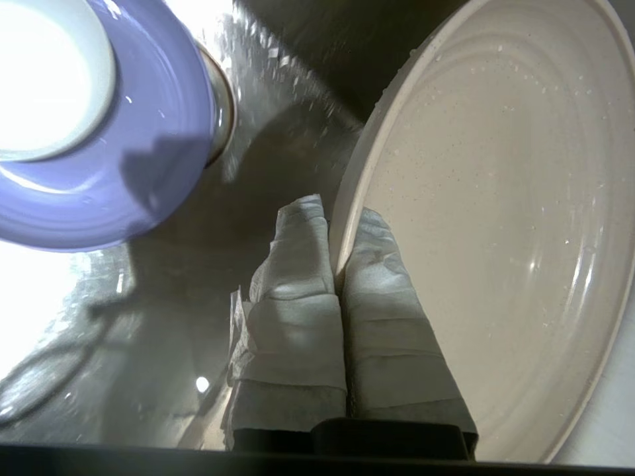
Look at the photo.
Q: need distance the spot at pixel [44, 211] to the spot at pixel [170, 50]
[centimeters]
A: 14.0 centimeters.
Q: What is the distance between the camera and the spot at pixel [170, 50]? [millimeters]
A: 291 millimeters.
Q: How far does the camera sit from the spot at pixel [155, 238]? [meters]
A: 0.303 meters.
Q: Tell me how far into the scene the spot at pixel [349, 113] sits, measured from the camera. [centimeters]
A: 36.6 centimeters.
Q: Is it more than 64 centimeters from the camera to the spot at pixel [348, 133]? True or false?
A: False.
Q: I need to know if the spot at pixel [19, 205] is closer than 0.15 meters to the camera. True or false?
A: False.
